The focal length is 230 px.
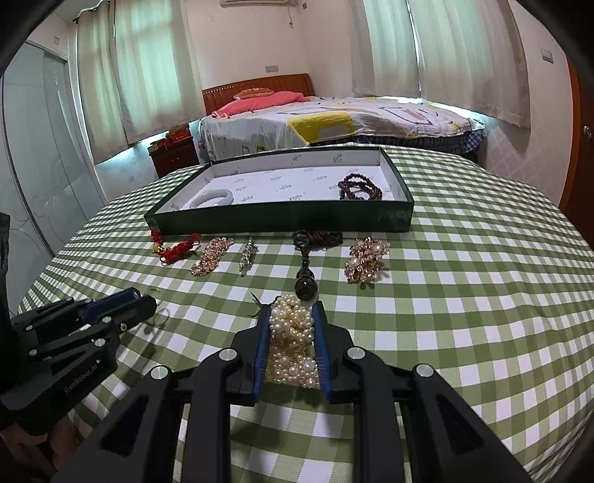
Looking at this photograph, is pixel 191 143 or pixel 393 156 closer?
pixel 393 156

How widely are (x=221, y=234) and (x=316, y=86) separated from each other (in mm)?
2899

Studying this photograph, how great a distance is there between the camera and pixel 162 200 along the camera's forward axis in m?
0.289

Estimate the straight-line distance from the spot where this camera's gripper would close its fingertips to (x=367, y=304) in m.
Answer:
0.056

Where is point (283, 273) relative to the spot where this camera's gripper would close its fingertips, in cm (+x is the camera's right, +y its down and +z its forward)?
(-0.7, -2.2, 5.7)

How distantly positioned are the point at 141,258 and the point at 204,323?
155 millimetres

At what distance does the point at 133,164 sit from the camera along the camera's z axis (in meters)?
1.885

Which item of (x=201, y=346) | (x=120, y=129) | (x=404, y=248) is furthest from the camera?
(x=120, y=129)

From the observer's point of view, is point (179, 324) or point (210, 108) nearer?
point (179, 324)

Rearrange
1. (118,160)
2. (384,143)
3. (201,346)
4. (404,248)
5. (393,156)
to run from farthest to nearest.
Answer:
1. (118,160)
2. (384,143)
3. (393,156)
4. (404,248)
5. (201,346)

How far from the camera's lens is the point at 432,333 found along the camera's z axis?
0.119 m

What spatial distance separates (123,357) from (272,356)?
131 millimetres

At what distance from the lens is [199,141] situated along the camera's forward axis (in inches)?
81.96

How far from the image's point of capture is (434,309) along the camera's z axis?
13.3 cm

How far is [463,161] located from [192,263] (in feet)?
2.010

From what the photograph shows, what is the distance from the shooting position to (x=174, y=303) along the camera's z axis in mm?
176

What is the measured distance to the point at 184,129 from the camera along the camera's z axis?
178.0cm

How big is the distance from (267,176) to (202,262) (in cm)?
21.7

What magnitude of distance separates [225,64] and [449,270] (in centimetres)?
280.3

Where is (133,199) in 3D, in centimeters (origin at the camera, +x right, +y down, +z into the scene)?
(-39.8, -14.2, 46.7)

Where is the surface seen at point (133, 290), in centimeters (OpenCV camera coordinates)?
(-12.8, 2.9, 15.2)

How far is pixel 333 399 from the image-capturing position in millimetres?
61

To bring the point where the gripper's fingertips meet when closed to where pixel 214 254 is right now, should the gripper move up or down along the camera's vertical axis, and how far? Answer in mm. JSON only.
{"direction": "up", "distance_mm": 37}

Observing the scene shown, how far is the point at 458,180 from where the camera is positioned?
286 millimetres

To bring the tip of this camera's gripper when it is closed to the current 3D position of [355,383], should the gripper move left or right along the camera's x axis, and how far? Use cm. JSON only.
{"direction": "right", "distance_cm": 2.0}

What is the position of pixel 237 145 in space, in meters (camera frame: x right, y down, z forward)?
(-0.245, -0.514, 0.959)

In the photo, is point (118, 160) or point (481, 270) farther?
point (118, 160)
